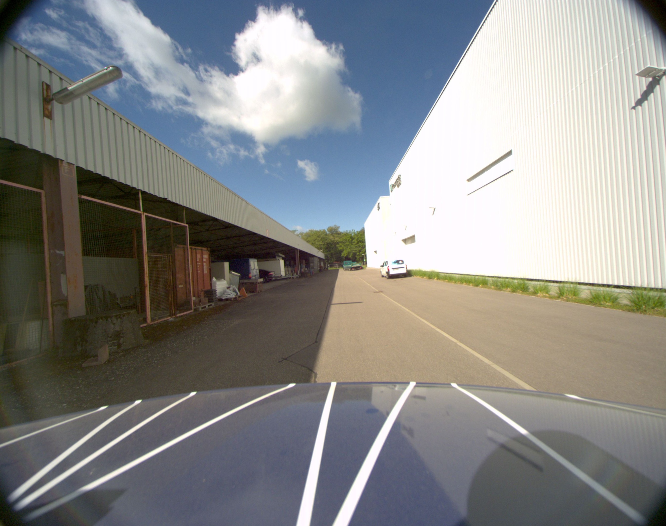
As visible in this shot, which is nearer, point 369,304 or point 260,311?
point 260,311

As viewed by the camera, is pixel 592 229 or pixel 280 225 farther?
pixel 280 225

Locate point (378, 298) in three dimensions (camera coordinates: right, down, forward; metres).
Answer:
(2.18, 1.63, 11.63)

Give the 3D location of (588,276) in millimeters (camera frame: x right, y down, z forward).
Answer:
(9123, 392, 8382)

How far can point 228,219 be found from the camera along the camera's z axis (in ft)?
38.3

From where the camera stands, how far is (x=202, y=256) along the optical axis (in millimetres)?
10630

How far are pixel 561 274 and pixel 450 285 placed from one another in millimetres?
4791

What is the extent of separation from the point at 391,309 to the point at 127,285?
9249 millimetres

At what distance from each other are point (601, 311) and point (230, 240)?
82.3 ft

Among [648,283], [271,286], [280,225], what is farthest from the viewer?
[280,225]

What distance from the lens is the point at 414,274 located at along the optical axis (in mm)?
20501

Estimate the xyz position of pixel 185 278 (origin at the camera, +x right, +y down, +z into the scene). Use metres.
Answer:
(-5.95, 0.51, 9.32)

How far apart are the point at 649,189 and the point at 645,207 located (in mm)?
509

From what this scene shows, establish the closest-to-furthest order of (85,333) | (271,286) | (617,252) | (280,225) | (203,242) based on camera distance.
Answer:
(85,333) < (617,252) < (271,286) < (280,225) < (203,242)

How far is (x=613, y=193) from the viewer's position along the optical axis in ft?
24.4

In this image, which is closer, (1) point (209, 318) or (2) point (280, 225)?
(1) point (209, 318)

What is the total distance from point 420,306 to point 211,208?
951 cm

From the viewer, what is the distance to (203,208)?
372 inches

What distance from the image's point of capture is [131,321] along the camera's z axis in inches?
192

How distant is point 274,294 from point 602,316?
44.4 ft

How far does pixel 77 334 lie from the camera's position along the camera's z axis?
429cm

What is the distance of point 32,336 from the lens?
4.45 metres

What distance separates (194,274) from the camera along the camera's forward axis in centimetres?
1004
